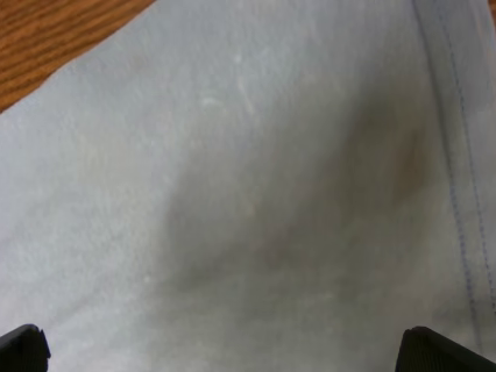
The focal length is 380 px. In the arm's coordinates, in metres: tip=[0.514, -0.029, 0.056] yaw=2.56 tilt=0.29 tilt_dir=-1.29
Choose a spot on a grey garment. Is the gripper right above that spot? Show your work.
Grey garment: at (245, 202)
Spot straight below the gripper: (256, 260)
Gap right in the picture ≈ -0.005 m
Gap up in the picture ≈ 0.023 m
Picture right, in the arm's axes = (cos(yaw), sin(yaw)) = (cos(2.56), sin(2.56)) = (-0.836, 0.549)
Picture up, in the arm's axes = (-sin(yaw), cos(yaw)) = (-0.549, -0.836)
Move = gap right * picture right + gap up * picture up = -0.005 * (-0.836, 0.549) + 0.023 * (-0.549, -0.836) = (-0.008, -0.022) m
New position = tip + move = (0.514, -0.029) + (-0.008, -0.022) = (0.506, -0.051) m
Distance to move = sqrt((-0.008)^2 + (-0.022)^2) = 0.023 m
Lined up (within 0.02 m)? 0.023 >= 0.02, so no
